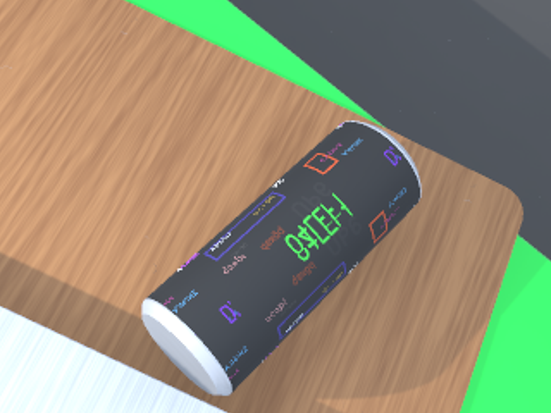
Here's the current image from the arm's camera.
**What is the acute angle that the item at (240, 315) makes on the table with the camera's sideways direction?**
46°

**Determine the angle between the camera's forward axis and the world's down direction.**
24°

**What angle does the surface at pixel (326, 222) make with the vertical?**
79°

